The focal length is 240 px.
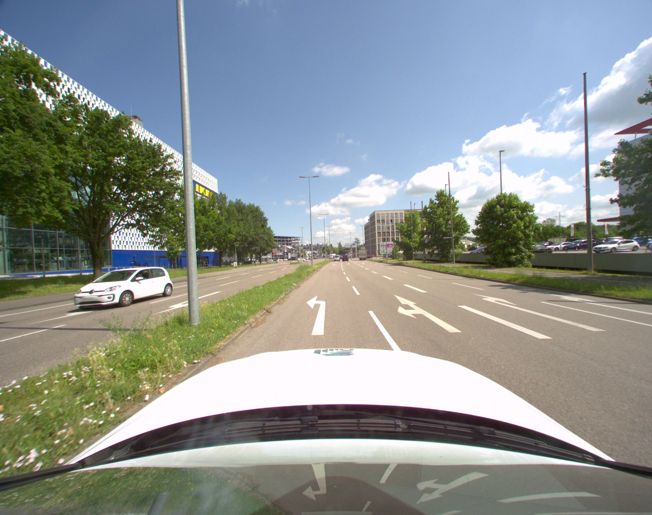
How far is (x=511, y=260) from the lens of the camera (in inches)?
821

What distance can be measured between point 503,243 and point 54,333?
26.3m

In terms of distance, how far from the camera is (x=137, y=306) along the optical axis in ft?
30.8

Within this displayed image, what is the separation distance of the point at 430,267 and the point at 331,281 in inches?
555

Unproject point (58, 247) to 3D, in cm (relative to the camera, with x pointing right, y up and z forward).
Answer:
(-4508, 143, 4046)

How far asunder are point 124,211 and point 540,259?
38202 millimetres

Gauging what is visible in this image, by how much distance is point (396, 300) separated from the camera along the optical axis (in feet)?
28.1

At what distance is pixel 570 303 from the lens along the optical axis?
7.75 metres

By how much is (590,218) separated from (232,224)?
55415 millimetres

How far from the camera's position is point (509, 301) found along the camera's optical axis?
26.8ft

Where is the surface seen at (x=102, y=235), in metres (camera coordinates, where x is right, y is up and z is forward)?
(-19.41, 1.74, 20.76)

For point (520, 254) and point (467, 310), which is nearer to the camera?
point (467, 310)

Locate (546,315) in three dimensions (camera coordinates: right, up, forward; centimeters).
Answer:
(549, -149, 621)

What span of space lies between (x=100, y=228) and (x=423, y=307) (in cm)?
2759

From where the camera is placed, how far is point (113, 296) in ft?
30.1

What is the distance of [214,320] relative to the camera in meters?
4.97

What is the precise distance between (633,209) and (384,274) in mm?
14306

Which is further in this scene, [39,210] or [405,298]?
[39,210]

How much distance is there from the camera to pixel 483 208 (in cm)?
2369

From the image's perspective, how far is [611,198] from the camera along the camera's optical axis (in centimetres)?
1201

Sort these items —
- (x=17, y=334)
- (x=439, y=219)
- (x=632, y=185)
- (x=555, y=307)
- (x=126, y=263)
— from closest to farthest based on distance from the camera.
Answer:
(x=17, y=334), (x=555, y=307), (x=632, y=185), (x=439, y=219), (x=126, y=263)

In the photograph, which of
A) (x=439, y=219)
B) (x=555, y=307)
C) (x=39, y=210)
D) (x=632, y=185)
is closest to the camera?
(x=555, y=307)

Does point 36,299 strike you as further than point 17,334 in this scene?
Yes
